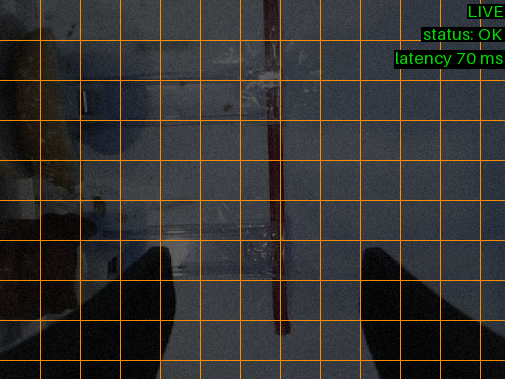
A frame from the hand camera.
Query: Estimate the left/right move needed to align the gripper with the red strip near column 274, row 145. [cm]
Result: Right by 0.6 centimeters
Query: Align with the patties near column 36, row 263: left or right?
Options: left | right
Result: left
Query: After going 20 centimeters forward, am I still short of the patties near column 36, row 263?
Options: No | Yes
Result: No
